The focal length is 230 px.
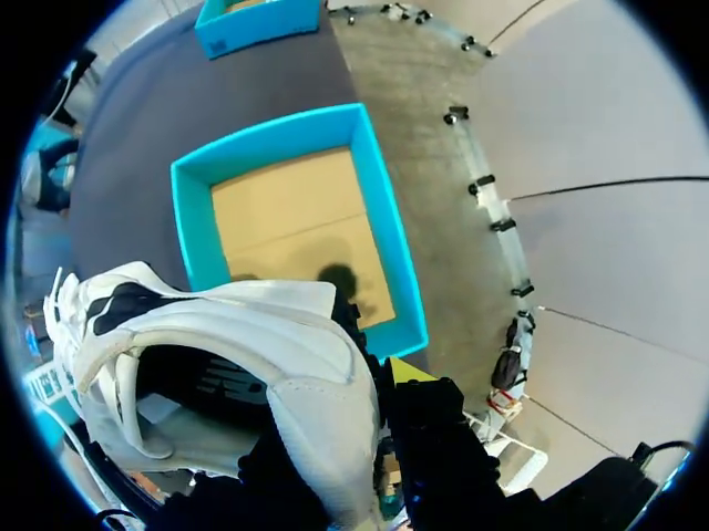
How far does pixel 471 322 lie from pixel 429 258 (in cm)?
55.0

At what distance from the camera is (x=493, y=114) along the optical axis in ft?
3.267

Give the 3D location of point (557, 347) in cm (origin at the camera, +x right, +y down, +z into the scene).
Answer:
(135.4, 54.7, 121.0)

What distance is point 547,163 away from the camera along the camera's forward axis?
0.808 meters

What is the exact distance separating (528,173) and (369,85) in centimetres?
108.8

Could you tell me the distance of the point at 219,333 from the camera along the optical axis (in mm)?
69

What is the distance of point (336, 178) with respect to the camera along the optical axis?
1.338 ft

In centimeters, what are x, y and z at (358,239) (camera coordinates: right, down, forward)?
(-2.1, -6.1, 43.0)

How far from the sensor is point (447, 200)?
130.4 cm

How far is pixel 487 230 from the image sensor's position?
54.76 inches

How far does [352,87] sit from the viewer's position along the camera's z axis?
1.304 ft

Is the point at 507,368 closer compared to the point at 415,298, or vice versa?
the point at 415,298

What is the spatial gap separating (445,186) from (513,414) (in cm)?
179.8

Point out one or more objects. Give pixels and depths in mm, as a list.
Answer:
- white sneaker (277,332): 75 mm

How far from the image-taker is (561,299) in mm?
1130

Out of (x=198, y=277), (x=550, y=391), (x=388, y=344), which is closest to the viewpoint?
(x=198, y=277)

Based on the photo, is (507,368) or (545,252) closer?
(545,252)

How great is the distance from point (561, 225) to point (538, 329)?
0.885m
